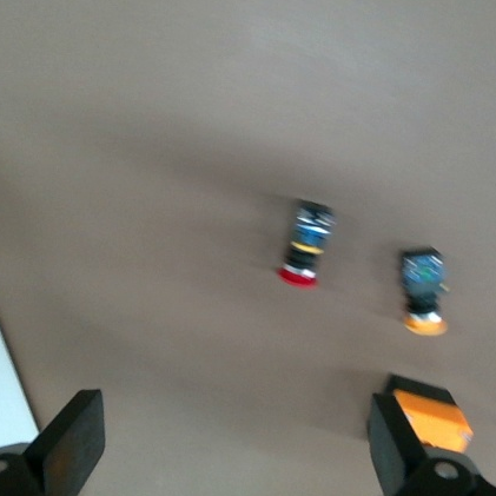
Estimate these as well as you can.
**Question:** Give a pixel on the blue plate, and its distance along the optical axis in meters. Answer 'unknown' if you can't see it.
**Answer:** unknown

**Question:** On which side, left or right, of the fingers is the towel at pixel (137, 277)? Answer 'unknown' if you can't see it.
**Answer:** unknown

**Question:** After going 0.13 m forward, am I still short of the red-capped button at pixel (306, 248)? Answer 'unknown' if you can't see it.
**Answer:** yep

